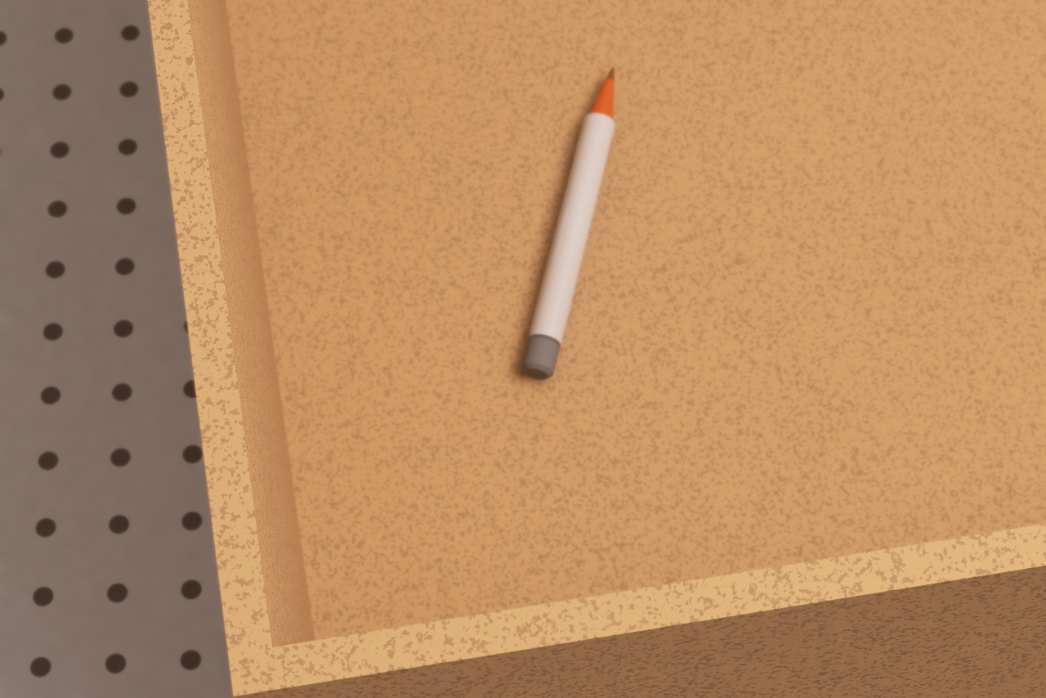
Q: Find the depth of the pen at x=570, y=236.
A: Roughly 60.6 cm.
Q: Hey, which is nearer the camera, the point at x=845, y=695 or the point at x=636, y=64?
A: The point at x=845, y=695, it seems.
Q: Looking at this photo, what's the depth of the point at x=617, y=491?
A: 58.5 cm from the camera.
Q: How far is the point at x=862, y=184 located from the pen at x=570, y=236?
A: About 7.7 cm, straight-line.
Q: What's the camera depth reading for the point at x=48, y=215?
A: 62.1 cm from the camera.
